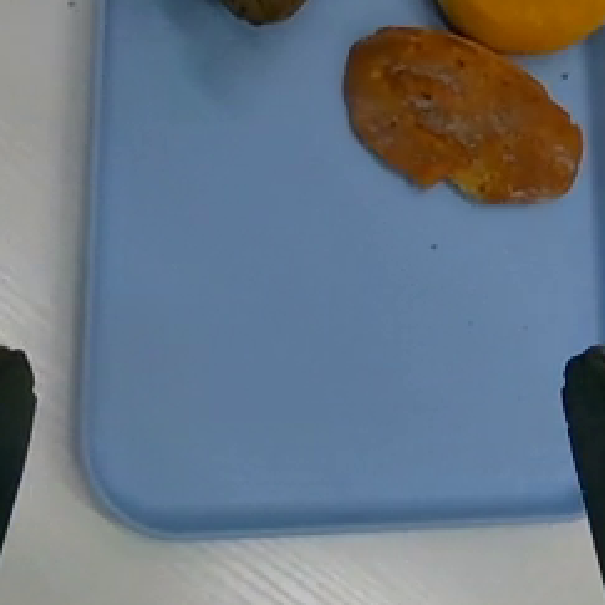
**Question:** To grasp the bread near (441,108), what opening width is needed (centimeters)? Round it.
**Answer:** 5 centimeters.

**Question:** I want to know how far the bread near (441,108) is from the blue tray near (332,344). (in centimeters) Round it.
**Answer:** 10 centimeters.

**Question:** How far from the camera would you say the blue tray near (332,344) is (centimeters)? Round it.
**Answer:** 36 centimeters.

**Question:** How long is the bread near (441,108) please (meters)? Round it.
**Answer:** 0.10 meters.

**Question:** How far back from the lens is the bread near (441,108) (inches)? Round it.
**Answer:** 14 inches.

